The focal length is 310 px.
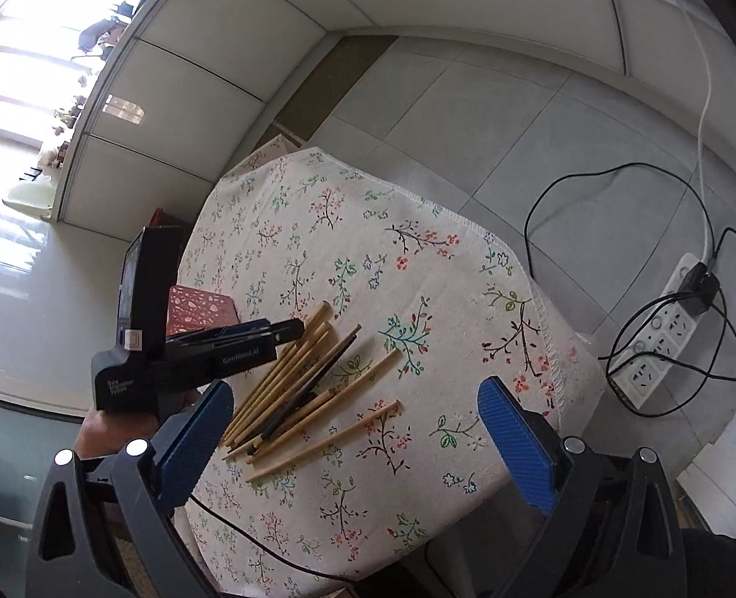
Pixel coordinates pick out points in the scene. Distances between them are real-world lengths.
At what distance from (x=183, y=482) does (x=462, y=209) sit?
521mm

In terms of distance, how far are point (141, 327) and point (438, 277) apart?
19.1 centimetres

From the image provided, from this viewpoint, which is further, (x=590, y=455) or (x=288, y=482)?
(x=288, y=482)

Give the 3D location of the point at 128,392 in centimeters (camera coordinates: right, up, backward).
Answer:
(-13.2, -5.2, -12.5)

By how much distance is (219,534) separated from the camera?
324mm

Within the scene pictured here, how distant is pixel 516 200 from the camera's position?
429 mm

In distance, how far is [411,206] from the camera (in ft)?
0.845

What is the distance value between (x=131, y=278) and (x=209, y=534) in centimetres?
47.4

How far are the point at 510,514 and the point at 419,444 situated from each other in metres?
0.338

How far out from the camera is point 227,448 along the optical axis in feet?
1.100

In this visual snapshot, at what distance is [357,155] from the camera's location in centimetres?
69.0

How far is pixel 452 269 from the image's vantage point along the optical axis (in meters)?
0.202

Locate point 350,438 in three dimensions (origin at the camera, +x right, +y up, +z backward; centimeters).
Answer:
(-1.3, -11.0, -22.3)

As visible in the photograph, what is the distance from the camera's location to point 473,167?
1.600 feet

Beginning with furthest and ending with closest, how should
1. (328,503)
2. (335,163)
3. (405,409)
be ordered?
1. (335,163)
2. (328,503)
3. (405,409)

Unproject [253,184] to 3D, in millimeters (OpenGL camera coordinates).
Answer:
(-176, 178, -427)

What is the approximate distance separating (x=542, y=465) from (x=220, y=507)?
1.491 feet

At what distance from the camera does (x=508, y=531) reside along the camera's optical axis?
1.083ft

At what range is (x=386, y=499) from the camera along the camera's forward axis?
0.191m

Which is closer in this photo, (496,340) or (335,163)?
(496,340)

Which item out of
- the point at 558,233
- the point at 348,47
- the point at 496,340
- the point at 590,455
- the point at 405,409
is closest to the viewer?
the point at 590,455

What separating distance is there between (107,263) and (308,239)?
1091 mm

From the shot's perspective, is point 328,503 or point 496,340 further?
point 328,503
